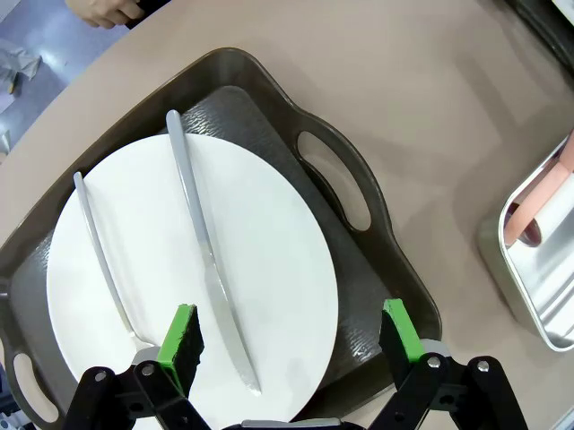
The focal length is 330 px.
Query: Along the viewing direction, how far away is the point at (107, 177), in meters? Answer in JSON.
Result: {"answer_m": 0.242}
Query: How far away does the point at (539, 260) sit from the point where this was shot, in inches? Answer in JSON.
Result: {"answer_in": 8.5}
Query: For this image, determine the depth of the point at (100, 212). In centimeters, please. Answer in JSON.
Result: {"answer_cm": 24.1}
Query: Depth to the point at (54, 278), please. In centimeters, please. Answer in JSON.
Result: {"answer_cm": 24.0}
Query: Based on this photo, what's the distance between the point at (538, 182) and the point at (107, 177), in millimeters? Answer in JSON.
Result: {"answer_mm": 331}
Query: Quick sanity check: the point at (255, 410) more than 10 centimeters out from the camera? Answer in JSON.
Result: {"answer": true}
